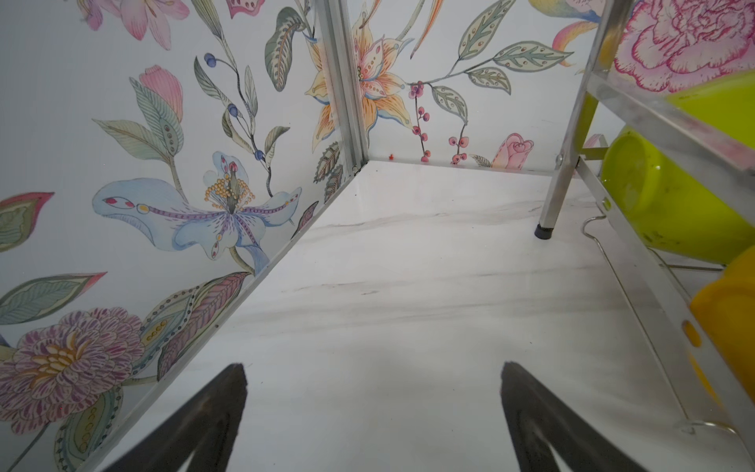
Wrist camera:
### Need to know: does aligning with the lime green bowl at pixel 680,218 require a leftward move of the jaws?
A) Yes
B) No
B)

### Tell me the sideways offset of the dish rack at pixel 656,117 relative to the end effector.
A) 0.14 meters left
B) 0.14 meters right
B)

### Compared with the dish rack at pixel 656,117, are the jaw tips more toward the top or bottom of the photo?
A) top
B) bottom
B)

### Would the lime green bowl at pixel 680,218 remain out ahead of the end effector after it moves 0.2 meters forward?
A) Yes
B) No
B)

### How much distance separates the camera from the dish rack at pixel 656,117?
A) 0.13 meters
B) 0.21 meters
A)

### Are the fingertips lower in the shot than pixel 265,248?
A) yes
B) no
A)

